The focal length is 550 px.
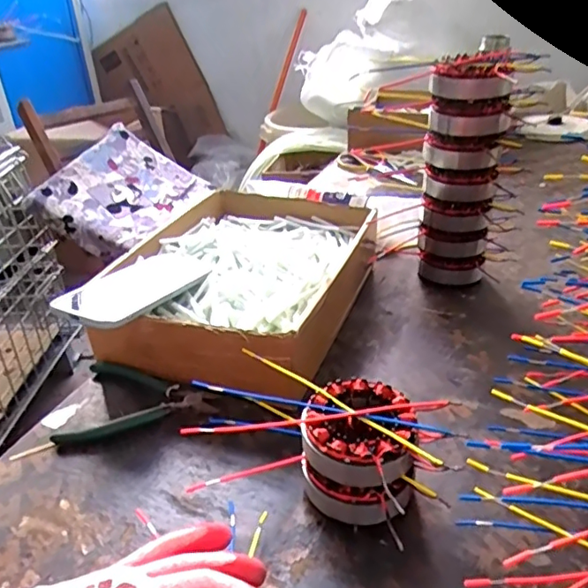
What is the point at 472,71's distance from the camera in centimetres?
57.2

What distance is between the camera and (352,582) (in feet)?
1.26

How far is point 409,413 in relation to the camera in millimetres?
420

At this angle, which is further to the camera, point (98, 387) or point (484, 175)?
point (484, 175)

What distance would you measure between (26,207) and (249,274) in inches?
33.26

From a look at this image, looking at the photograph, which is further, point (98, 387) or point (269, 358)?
point (98, 387)

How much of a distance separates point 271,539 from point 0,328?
1.12m

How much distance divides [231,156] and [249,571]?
188.6 centimetres

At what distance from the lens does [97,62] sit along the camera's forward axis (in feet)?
7.18

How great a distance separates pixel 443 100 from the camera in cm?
60.3

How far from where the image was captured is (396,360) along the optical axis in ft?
1.95

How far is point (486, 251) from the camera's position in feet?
2.34

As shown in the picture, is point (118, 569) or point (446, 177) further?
point (446, 177)

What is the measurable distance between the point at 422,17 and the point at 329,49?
0.28m

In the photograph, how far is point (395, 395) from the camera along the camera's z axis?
0.44m

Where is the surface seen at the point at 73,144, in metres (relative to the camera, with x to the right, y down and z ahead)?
(-0.571, -0.388, 1.437)

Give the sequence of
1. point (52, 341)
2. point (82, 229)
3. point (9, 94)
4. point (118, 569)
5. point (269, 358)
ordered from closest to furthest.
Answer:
point (118, 569) < point (269, 358) < point (82, 229) < point (52, 341) < point (9, 94)

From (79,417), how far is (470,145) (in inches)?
19.78

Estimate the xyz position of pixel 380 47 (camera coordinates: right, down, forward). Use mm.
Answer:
(216, -620, 1393)

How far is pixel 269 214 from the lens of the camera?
765mm

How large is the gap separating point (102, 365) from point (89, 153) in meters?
0.92

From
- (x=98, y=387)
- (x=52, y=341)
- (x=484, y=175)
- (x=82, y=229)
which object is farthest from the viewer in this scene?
(x=52, y=341)

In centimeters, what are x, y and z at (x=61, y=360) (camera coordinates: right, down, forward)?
(-58.7, 16.8, 140.0)
